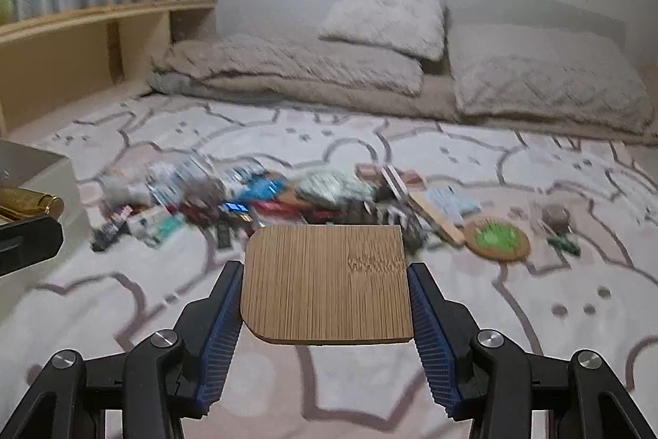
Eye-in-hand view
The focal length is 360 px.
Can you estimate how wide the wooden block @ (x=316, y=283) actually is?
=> Roughly 5.3 centimeters
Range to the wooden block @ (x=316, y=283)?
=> Roughly 11.0 centimeters
